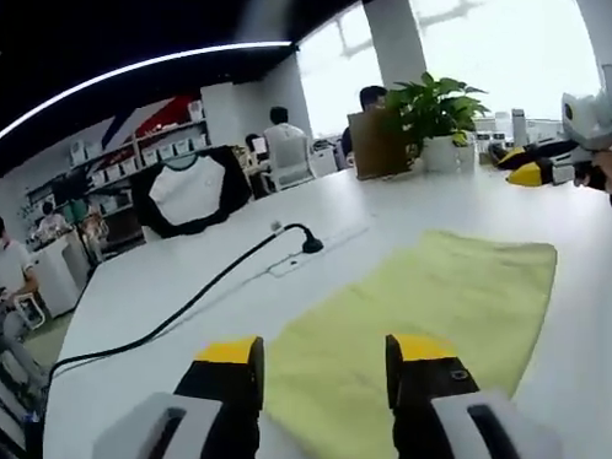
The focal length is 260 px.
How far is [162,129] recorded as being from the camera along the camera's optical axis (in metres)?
4.050

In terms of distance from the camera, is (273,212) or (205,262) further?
(273,212)

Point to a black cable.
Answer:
(175, 317)

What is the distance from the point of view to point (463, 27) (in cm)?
150.5

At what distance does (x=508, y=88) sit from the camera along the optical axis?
1.485 metres

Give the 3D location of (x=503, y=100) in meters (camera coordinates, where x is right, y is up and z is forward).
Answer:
(1.738, 1.161, 1.581)

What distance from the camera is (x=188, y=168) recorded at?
951 mm

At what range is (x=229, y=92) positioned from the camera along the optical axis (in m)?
4.588

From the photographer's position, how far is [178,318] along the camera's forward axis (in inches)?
13.32

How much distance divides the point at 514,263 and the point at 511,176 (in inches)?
4.51

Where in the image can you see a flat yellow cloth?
[417, 324]

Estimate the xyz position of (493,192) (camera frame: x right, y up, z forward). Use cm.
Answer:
(47.4, 9.4, 52.6)

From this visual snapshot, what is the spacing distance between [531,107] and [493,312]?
2361 millimetres

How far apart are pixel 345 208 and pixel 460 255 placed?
371 mm

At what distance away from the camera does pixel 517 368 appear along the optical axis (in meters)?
0.135

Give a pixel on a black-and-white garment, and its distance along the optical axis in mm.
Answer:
(189, 192), 928 mm

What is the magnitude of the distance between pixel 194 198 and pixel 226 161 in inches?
8.09

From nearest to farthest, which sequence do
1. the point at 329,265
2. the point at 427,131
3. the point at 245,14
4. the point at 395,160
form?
the point at 329,265 → the point at 427,131 → the point at 395,160 → the point at 245,14

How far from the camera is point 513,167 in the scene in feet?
0.853

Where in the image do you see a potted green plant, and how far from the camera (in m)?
(441, 122), 0.735 m

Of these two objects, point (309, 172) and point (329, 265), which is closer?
point (329, 265)
